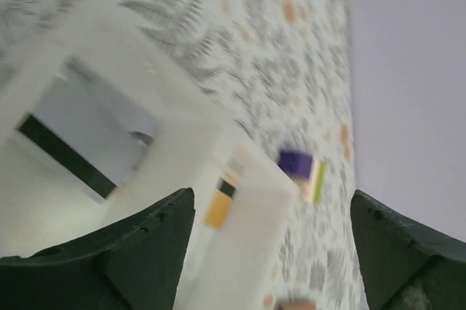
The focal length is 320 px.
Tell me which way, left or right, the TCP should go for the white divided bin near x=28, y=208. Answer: left
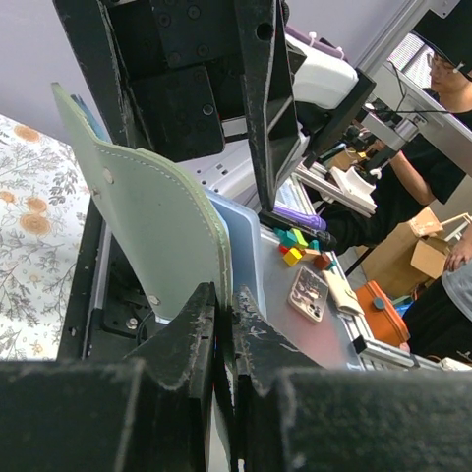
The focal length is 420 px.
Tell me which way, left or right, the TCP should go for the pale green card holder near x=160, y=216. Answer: left
